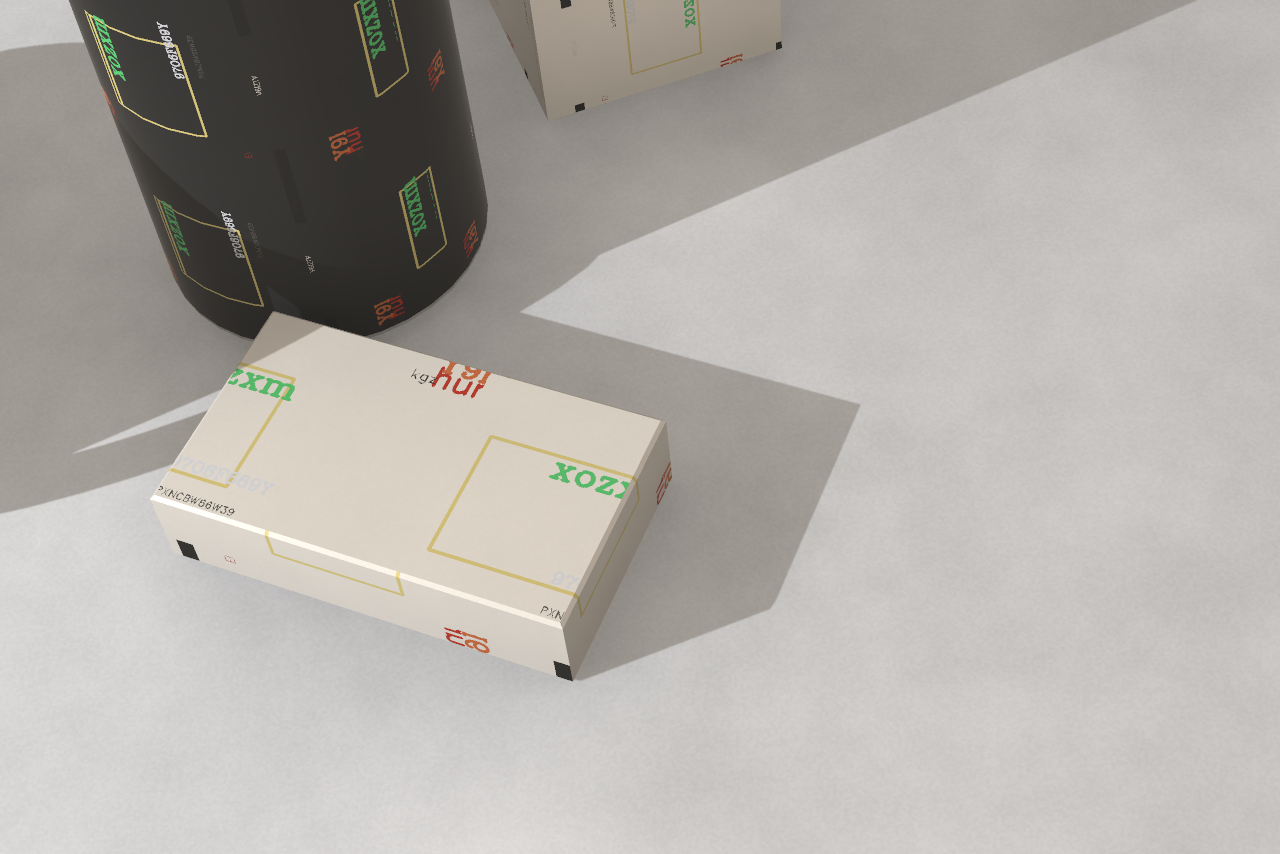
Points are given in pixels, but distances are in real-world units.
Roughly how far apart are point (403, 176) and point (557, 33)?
0.230ft

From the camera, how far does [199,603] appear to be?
0.431m

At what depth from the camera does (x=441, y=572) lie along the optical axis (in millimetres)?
406

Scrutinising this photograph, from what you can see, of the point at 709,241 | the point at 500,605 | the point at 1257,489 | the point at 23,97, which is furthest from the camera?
the point at 23,97

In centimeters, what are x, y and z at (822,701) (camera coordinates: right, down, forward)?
(3.5, 5.3, 40.7)

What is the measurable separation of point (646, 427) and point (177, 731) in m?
0.110

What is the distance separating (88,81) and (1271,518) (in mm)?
303

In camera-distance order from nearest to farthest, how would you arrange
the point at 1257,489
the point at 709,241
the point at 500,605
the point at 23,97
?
the point at 500,605 < the point at 1257,489 < the point at 709,241 < the point at 23,97

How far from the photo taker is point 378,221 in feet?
1.447

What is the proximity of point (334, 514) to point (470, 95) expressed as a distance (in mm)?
141

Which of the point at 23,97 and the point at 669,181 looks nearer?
the point at 669,181

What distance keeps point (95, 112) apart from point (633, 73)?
0.134 metres

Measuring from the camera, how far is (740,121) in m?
0.503

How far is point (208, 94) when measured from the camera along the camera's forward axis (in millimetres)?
405

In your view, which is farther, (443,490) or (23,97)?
(23,97)

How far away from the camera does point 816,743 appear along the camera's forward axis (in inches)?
15.80

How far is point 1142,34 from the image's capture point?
51.1 centimetres

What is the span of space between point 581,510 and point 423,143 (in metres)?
0.086

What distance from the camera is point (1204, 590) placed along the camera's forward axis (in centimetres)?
41.5

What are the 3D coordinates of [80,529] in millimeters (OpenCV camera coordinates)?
(-118, 22, 445)

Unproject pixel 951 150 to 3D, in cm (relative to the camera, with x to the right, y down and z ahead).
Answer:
(7.2, -6.4, 49.2)

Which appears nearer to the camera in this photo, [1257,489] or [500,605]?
[500,605]

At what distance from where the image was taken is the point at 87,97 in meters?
0.526
